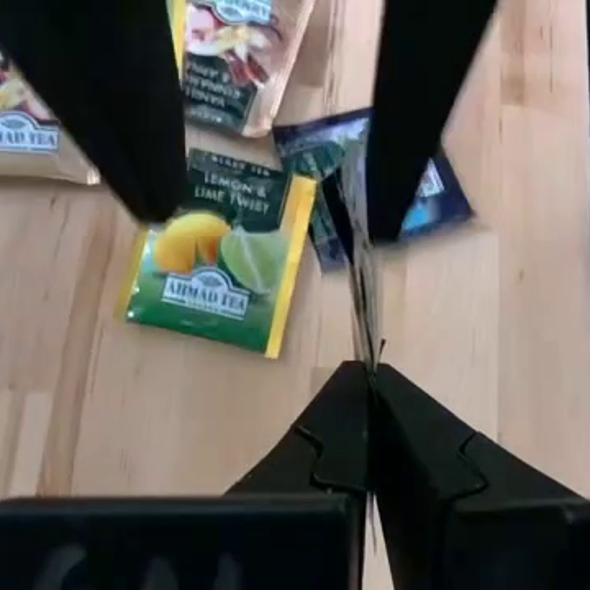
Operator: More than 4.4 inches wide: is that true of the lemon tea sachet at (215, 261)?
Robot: no
